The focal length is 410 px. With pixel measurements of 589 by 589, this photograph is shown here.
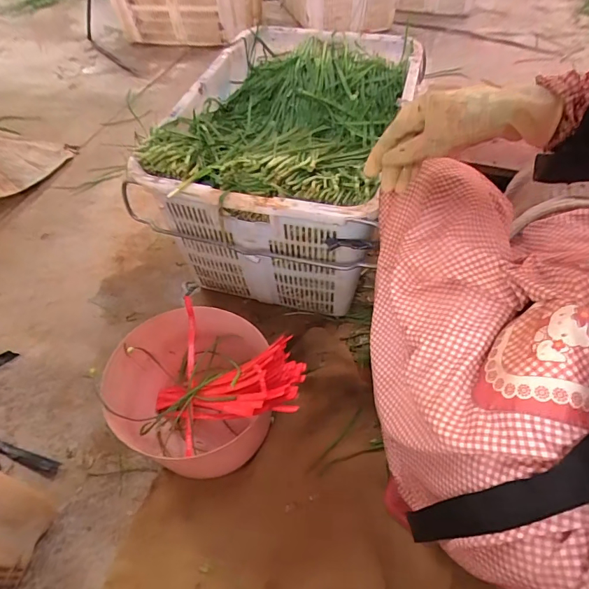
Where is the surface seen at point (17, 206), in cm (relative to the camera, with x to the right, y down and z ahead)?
(-90.2, -28.6, 132.0)

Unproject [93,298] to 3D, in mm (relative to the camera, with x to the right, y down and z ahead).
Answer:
(-523, 10, 1057)

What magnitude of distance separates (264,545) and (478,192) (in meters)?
0.638

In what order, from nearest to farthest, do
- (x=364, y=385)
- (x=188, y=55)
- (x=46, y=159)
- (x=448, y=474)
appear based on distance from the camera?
(x=448, y=474), (x=364, y=385), (x=46, y=159), (x=188, y=55)

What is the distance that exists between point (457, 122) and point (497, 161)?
38.2cm

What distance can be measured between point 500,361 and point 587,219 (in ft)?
1.029

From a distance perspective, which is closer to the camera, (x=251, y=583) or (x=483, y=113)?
(x=483, y=113)

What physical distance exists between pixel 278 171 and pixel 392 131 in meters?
0.303

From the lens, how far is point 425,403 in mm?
377

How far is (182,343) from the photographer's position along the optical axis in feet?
2.748

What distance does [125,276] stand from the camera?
1104 millimetres

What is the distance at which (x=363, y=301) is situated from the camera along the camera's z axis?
1.005 meters

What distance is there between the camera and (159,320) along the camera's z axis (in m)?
0.782

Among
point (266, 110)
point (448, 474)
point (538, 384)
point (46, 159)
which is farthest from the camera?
point (46, 159)

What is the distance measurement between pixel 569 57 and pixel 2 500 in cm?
234.6

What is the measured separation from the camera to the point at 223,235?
799mm

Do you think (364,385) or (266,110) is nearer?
(364,385)

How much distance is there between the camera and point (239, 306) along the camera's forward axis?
3.373 feet

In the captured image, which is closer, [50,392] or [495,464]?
[495,464]

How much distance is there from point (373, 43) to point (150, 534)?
1.222 m

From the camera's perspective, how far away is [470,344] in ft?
1.278

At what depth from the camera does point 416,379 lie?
400 mm

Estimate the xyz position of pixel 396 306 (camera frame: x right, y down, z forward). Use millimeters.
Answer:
(114, 14, 452)
